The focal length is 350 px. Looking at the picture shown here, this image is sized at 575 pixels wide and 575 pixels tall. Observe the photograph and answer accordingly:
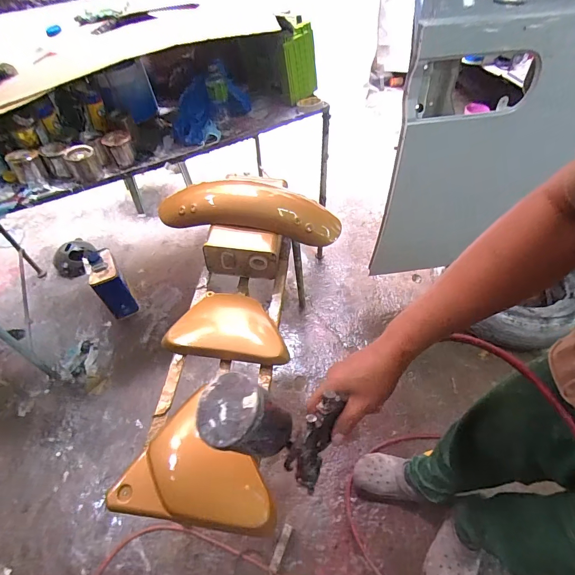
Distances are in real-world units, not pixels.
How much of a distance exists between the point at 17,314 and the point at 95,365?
0.437m

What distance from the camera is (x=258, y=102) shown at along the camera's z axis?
1.108 m

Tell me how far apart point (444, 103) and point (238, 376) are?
84.9cm

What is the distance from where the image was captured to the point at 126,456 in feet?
3.769

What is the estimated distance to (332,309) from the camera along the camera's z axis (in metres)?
1.424

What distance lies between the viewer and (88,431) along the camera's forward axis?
1.230m

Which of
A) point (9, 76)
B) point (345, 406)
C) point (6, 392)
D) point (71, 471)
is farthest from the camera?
point (6, 392)

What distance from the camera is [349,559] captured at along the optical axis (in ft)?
3.149

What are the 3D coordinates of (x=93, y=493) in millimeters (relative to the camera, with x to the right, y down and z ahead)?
(-586, 621, 1072)

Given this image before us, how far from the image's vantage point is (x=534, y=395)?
52.6 centimetres

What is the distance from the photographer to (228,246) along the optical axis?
77.6 centimetres

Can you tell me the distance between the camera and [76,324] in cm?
148.0

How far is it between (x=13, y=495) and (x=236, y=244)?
112.2 cm

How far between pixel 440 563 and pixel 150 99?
148.4 centimetres

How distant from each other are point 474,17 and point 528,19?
0.118m

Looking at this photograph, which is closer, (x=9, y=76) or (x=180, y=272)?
(x=9, y=76)

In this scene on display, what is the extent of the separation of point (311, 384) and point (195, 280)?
2.303ft

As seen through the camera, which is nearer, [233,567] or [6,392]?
[233,567]

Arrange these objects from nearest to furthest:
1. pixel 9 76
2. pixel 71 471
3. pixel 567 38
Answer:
1. pixel 567 38
2. pixel 9 76
3. pixel 71 471

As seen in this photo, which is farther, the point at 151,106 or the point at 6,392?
the point at 6,392

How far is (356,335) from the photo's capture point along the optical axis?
4.457 feet

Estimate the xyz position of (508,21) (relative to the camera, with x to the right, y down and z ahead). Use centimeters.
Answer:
(47.4, -57.1, 75.8)

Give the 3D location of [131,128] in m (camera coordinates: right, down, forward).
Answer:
(-0.479, -0.487, 1.088)
